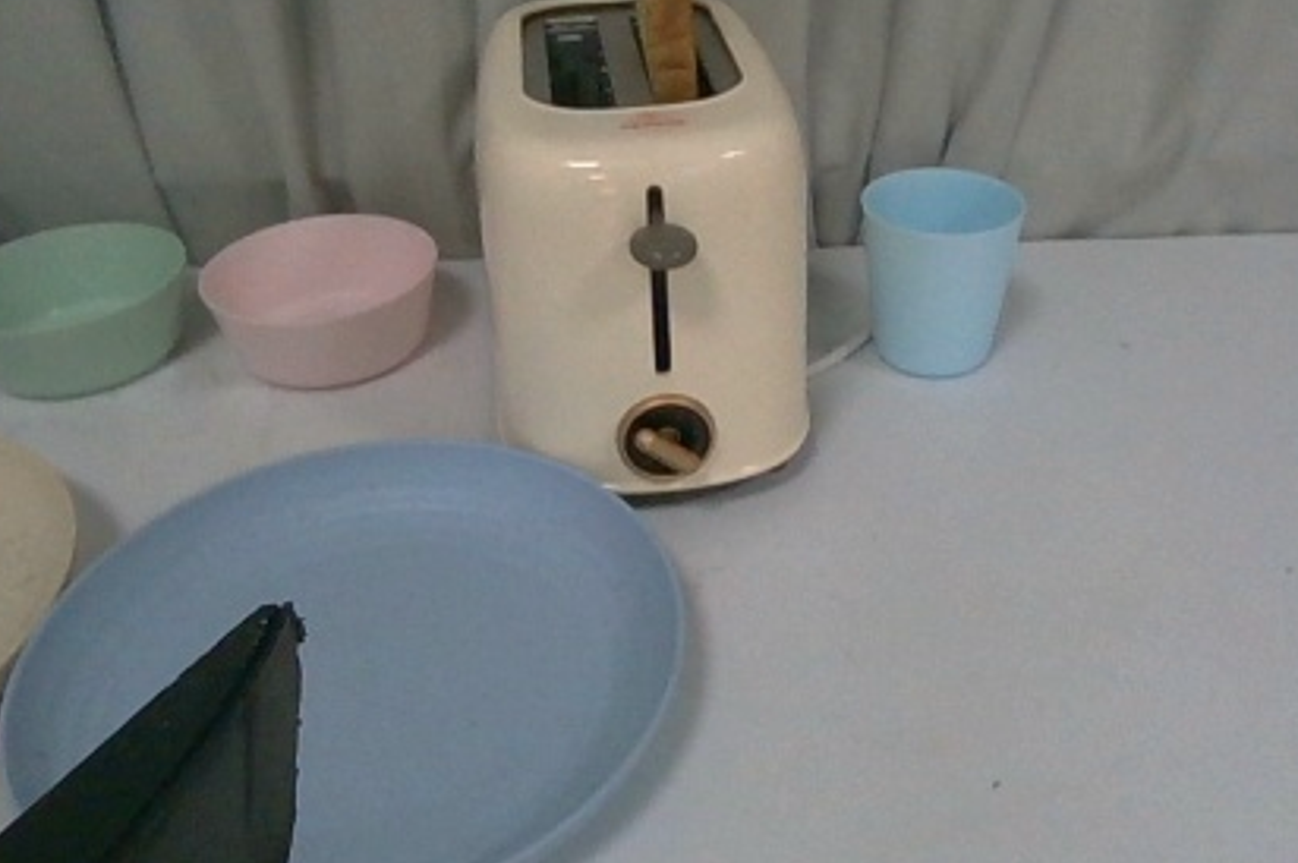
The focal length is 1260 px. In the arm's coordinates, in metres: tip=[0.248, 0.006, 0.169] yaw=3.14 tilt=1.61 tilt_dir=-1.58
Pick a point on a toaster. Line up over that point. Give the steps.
Toaster: pixel (647, 234)
Going straight down, the gripper lands: below the image
Offset right in the image ≈ -0.017 m
Offset up in the image ≈ 0.338 m
Image right, in the arm's axes = (cos(yaw), sin(yaw)) = (cos(3.14), sin(3.14)) = (-1.000, 0.002)
Image up, in the arm's axes = (-sin(yaw), cos(yaw)) = (-0.002, -1.000)
Move = offset right × image right + offset up × image up = -0.017 × (-1.000, 0.002) + 0.338 × (-0.002, -1.000) = (0.016, -0.338) m
Goal = tip + move = (0.248, 0.006) + (0.016, -0.338) = (0.264, -0.332) m
Distance to move = √(0.016² + (-0.338)²) = 0.338 m
Lined up before the move (within 0.02 m)? 0.338 ≥ 0.02, so no
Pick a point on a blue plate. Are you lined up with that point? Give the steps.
Blue plate: pixel (493, 612)
Going straight down, the gripper lands: below the image
Offset right in the image ≈ -0.079 m
Offset up in the image ≈ 0.294 m
Image right, in the arm's axes = (cos(yaw), sin(yaw)) = (cos(3.14), sin(3.14)) = (-1.000, 0.002)
Image up, in the arm's axes = (-sin(yaw), cos(yaw)) = (-0.002, -1.000)
Move = offset right × image right + offset up × image up = -0.079 × (-1.000, 0.002) + 0.294 × (-0.002, -1.000) = (0.078, -0.294) m
Goal = tip + move = (0.248, 0.006) + (0.078, -0.294) = (0.326, -0.288) m
Distance to move = √(0.078² + (-0.294)²) = 0.304 m
Lined up (within 0.02 m)? 0.304 ≥ 0.02, so no
